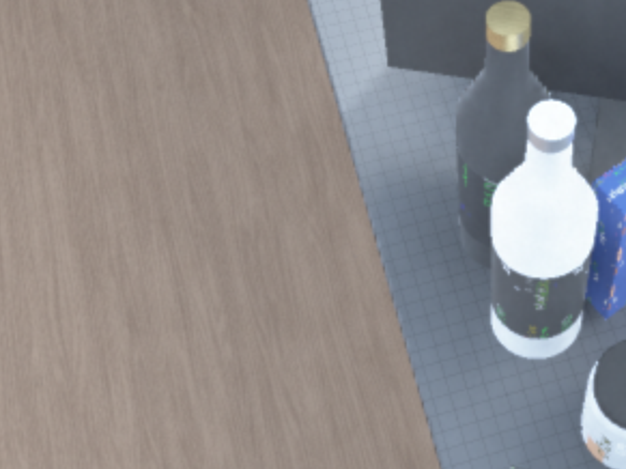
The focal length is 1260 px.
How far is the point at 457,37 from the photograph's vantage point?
1.02 m

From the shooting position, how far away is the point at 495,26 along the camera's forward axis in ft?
2.71

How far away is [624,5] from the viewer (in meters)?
0.93

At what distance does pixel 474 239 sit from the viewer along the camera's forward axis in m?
1.05

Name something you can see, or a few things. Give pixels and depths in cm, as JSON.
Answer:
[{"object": "bottle", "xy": [493, 123], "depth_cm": 89.6}, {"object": "box", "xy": [624, 231], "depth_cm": 90.4}]

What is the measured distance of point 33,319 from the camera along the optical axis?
1969 millimetres

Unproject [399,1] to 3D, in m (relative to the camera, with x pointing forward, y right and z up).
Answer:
(0.995, 0.066, 0.185)

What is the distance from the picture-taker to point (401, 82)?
1178mm

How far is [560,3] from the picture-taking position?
3.100ft

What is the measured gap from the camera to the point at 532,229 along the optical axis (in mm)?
857
